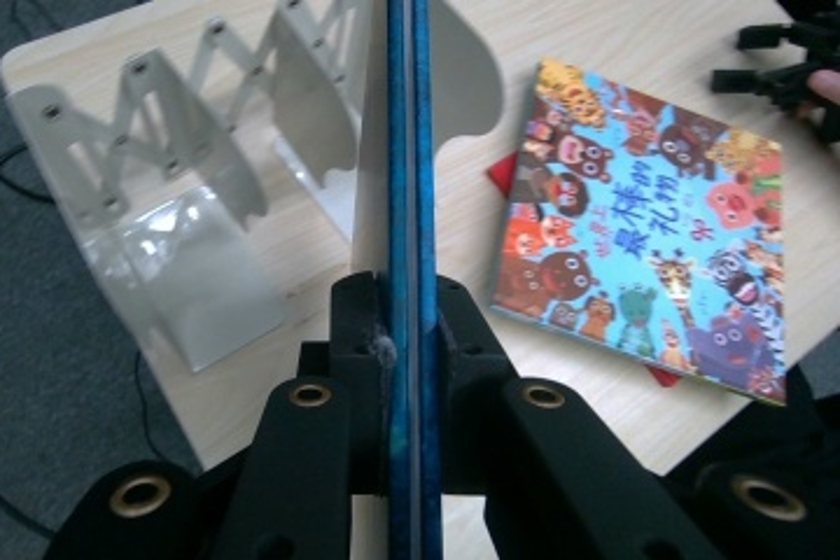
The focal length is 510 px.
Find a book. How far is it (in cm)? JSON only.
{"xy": [640, 250], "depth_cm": 43.4}
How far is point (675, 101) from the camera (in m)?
0.54
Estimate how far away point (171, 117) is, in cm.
34.3
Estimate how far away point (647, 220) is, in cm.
44.5
